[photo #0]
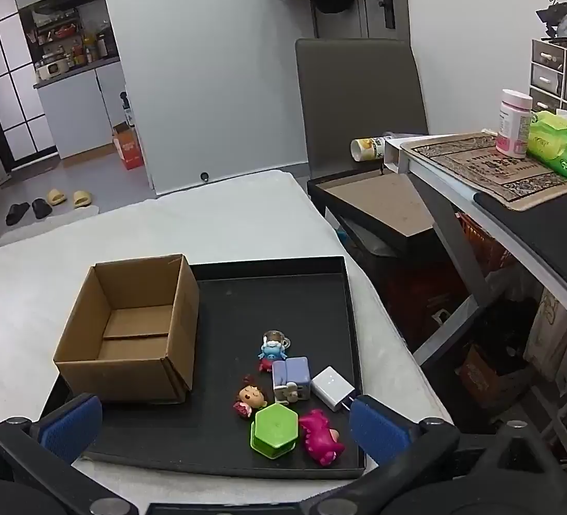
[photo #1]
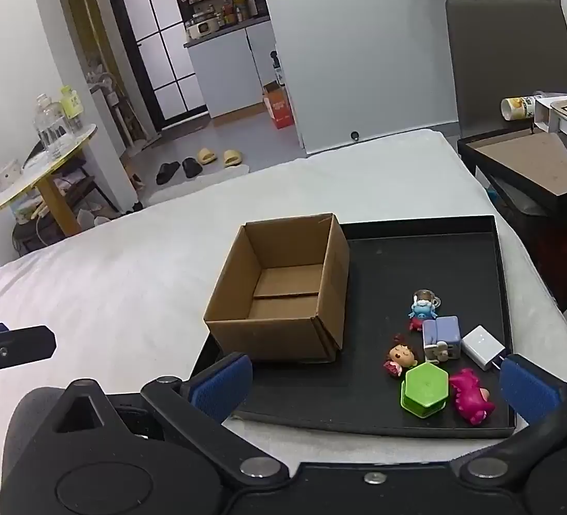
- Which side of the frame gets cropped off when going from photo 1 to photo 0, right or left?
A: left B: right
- A
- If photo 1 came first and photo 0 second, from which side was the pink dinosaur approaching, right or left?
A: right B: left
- A
